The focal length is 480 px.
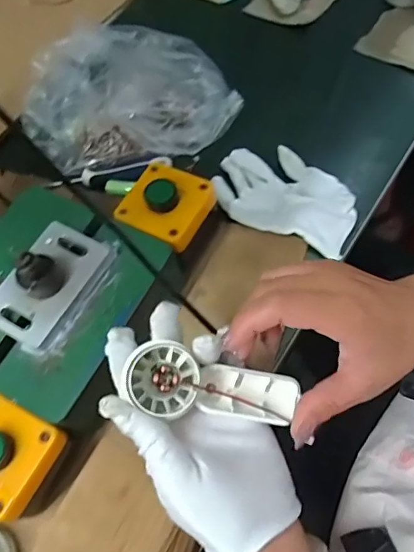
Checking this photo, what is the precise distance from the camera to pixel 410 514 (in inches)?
11.41

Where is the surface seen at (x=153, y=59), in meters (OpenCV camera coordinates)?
(-0.056, -0.229, 0.521)

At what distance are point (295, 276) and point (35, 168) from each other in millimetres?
349

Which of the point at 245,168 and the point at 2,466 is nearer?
the point at 2,466

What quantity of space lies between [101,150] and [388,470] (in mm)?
400

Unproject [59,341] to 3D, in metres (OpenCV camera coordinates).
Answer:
(-0.112, 0.051, 0.375)

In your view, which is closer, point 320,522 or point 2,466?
point 2,466

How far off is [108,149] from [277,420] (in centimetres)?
33.8

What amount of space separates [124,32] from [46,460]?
43.8cm

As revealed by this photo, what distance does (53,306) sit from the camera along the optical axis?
37.4 cm

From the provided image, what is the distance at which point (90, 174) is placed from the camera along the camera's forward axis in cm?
49.6

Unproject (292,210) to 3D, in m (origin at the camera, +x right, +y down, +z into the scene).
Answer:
(0.081, -0.062, 0.450)

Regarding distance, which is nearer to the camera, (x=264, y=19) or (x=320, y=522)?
(x=320, y=522)

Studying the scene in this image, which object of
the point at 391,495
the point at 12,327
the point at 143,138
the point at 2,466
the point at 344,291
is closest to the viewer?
the point at 344,291

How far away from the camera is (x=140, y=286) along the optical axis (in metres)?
0.384

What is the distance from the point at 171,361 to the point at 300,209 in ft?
0.717

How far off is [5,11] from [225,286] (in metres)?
0.490

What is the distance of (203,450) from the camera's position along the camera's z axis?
284 millimetres

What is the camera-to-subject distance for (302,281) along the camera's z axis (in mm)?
282

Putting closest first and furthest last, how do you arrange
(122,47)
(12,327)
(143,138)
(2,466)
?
(2,466)
(12,327)
(143,138)
(122,47)

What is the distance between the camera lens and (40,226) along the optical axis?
433 millimetres

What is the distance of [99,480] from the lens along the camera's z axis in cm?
38.1

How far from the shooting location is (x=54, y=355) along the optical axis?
0.370m
